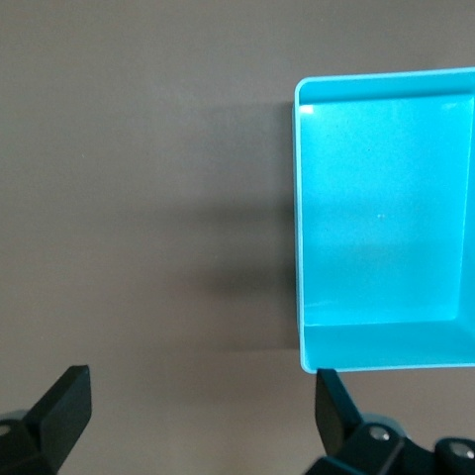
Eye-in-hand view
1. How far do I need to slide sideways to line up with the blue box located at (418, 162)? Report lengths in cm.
For the blue box: 24.8 centimetres right.
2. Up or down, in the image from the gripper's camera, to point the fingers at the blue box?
Go up.
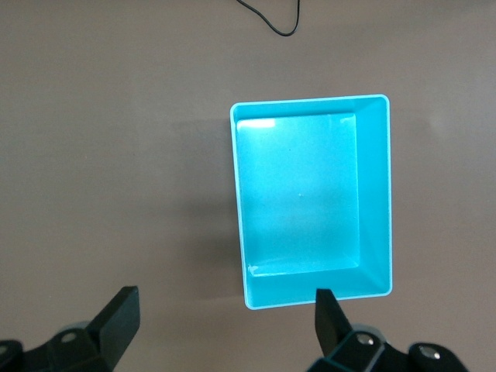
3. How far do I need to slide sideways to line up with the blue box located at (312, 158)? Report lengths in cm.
For the blue box: 13.0 centimetres right.
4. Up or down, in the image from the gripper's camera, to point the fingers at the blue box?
Go up.
